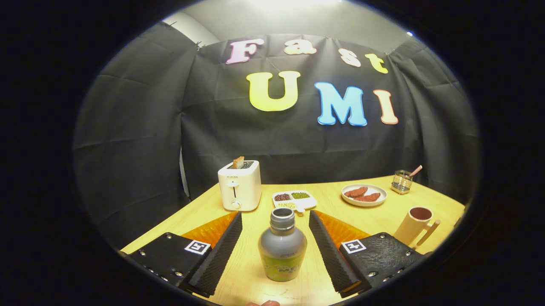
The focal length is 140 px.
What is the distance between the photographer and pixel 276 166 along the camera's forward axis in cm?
75.0

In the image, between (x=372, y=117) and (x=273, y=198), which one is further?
(x=372, y=117)

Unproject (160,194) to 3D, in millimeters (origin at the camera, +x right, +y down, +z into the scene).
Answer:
(-663, 237, 559)

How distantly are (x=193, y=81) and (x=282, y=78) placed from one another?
0.627 metres

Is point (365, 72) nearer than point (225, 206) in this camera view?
No

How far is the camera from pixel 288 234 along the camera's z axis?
132 mm

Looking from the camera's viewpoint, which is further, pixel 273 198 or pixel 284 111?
pixel 284 111

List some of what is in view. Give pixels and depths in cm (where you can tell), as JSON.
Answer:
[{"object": "cream cup", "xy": [414, 225]}, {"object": "bottle", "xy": [282, 245], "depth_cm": 12.4}, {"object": "wooden table", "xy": [375, 221], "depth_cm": 30.5}, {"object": "small wire holder", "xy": [402, 180]}, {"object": "small white divided tray", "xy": [294, 200], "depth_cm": 51.1}, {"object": "white plate", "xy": [364, 194], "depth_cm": 48.1}]

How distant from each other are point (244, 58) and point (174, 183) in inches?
41.14

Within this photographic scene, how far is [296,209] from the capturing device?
0.441 metres

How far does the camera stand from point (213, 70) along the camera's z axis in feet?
2.298

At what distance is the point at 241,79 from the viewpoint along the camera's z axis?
2.318ft

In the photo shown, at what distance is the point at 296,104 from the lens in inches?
28.08

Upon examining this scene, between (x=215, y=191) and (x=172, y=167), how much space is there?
1.181 ft

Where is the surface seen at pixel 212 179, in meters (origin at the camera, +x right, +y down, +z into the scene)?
(-0.391, 0.149, 0.774)

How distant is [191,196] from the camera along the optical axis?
0.802m

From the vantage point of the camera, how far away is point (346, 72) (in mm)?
688

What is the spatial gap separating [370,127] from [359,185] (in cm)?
46.0
